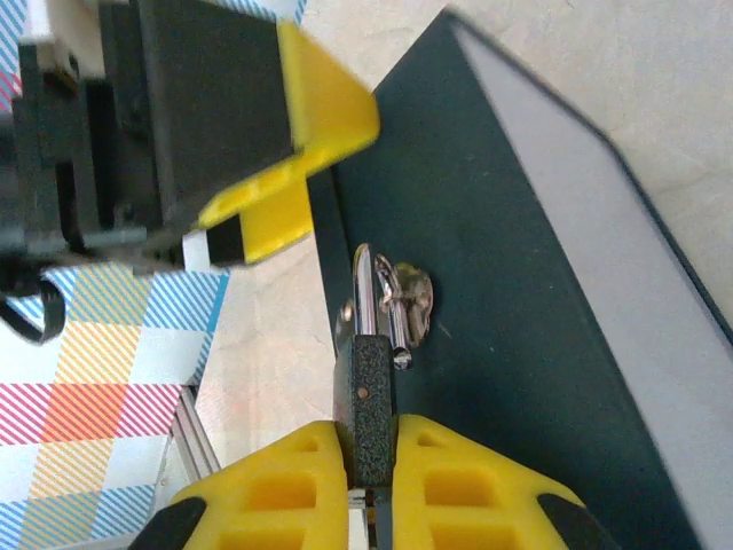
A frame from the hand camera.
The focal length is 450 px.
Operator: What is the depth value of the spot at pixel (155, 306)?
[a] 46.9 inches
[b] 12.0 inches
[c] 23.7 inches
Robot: [c]
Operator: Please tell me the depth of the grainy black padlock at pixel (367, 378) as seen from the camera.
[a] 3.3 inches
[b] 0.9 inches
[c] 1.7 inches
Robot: [a]
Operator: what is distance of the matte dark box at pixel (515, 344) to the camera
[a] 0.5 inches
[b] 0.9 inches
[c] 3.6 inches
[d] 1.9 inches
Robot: [c]
